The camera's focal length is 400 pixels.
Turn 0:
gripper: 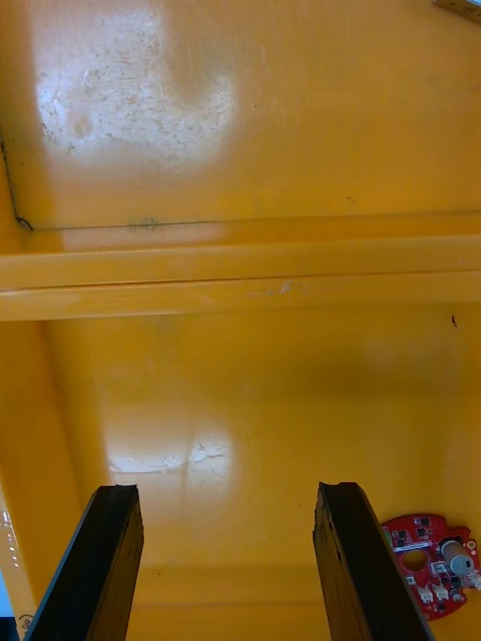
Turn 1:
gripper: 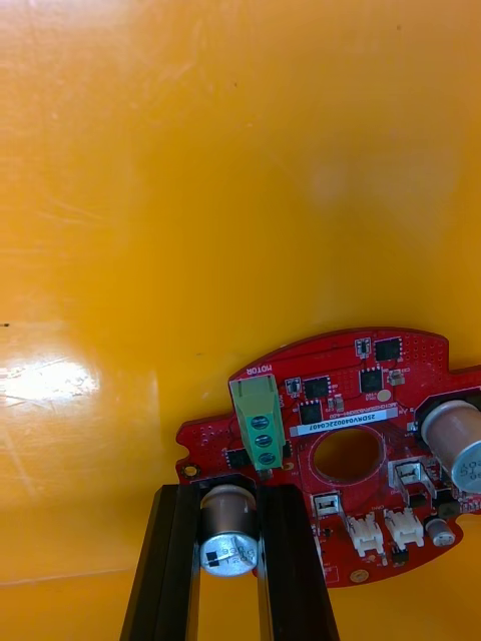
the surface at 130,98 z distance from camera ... 6.7cm.
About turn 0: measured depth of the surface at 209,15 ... 19.8cm.
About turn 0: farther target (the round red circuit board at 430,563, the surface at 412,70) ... The round red circuit board at 430,563.
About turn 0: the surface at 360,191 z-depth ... 22.2cm.
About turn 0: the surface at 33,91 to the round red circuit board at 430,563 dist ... 40.9cm.
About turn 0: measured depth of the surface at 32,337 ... 24.2cm.
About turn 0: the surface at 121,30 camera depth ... 20.1cm.
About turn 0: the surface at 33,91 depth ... 21.1cm.
